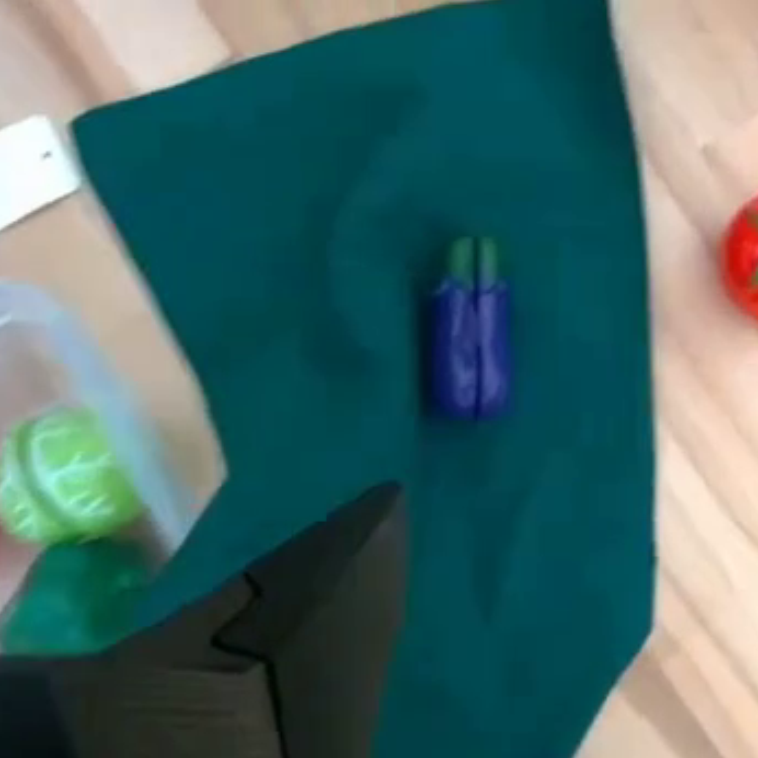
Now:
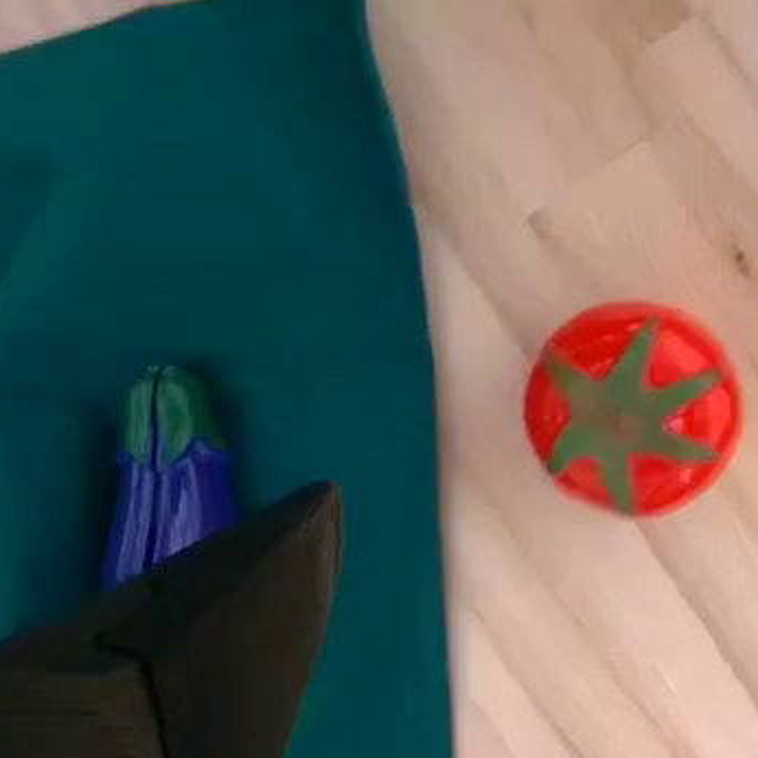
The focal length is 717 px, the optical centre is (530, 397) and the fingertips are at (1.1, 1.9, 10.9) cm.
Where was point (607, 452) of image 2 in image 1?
out of view
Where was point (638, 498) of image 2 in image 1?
out of view
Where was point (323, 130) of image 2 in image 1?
[574, 87]
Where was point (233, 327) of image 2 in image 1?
[510, 212]
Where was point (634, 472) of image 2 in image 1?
out of view
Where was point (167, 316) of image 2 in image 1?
[471, 201]
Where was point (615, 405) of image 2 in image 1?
out of view
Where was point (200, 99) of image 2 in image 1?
[490, 64]
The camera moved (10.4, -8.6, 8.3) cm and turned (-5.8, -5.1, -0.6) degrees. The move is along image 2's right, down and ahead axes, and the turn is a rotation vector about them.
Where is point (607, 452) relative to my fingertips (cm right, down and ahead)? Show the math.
Same point in image 1: out of view, so can't triangulate
Depth ~ 16.8 cm
Right of the camera = (x - centre x) * depth / focal length = (607 - 530) * 16.8 / 717 = 1.8 cm
Down from the camera = (y - centre y) * depth / focal length = (452 - 397) * 16.8 / 717 = 1.3 cm
Offset = (right, down, depth) - fingertips = (1.8, 1.3, 16.8) - (1.1, 1.9, 10.9) = (0.7, -0.6, 5.9) cm
Would closing now pinch that exact spot? no
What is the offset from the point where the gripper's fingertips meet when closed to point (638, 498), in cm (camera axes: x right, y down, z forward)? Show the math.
Same point in image 1: out of view, so can't triangulate
Depth ~ 17.0 cm
Right of the camera = (x - centre x) * depth / focal length = (638 - 530) * 17.0 / 717 = 2.6 cm
Down from the camera = (y - centre y) * depth / focal length = (498 - 397) * 17.0 / 717 = 2.4 cm
Offset = (right, down, depth) - fingertips = (2.6, 2.4, 17.0) - (1.1, 1.9, 10.9) = (1.5, 0.5, 6.1) cm
Would closing now pinch that exact spot? no
